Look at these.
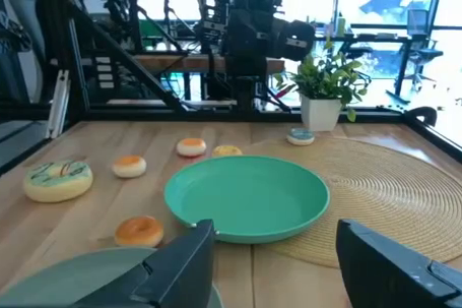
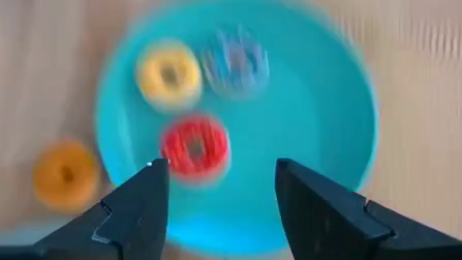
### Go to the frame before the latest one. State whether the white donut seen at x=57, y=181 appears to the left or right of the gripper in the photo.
left

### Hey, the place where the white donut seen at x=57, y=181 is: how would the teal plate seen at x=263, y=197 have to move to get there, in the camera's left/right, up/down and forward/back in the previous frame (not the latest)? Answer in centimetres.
26.0 cm to the left, 2.1 cm up, 1.1 cm back

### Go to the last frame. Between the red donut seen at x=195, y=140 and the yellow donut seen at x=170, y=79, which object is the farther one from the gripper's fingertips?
the yellow donut

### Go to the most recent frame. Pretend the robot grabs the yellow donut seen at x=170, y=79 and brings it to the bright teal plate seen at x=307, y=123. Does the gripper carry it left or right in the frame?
right

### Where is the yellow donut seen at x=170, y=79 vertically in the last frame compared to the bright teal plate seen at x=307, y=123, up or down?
up

